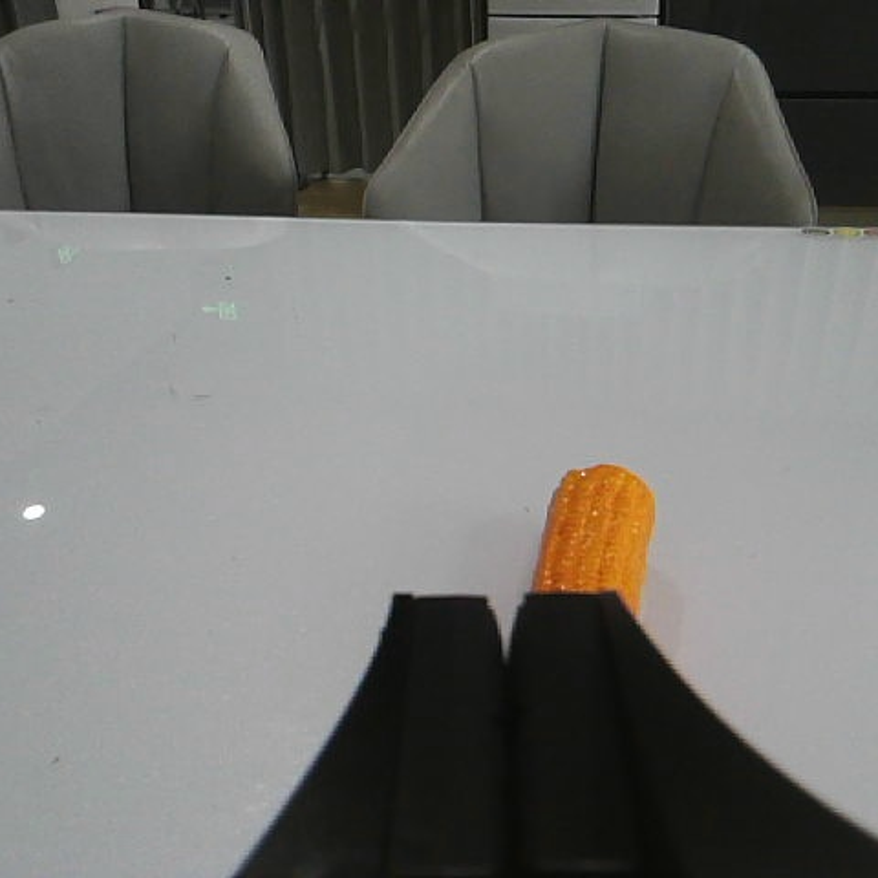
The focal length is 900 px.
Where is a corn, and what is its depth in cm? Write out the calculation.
Location: (600, 516)
Edge pixels: (547, 522), (646, 543)
Size in pixels = √((646 − 547)² + (543 − 522)²) = 101 px
True size ≈ 4.1 cm
Depth = focal length × true size ÷ size in pixels = 900 × 4.1 ÷ 101 = 36.5 cm
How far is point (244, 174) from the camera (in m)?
1.085
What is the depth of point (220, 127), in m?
1.101
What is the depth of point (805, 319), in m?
0.661
